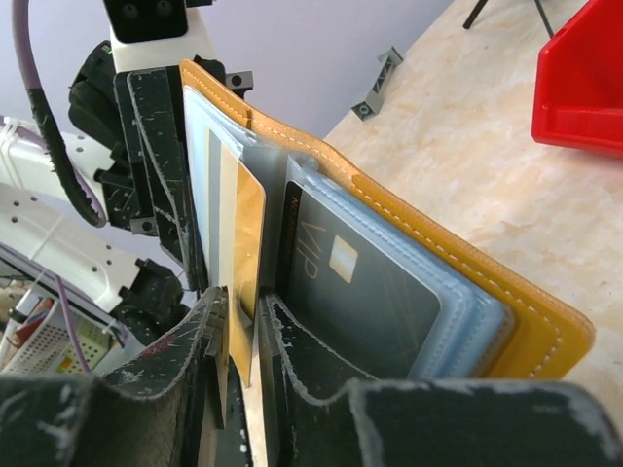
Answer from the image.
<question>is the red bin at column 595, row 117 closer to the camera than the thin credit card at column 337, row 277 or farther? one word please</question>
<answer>farther</answer>
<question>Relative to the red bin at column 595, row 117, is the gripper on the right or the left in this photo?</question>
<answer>left</answer>
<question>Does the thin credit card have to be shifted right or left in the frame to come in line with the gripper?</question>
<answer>left</answer>
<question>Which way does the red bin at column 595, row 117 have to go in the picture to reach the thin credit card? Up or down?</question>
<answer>down</answer>
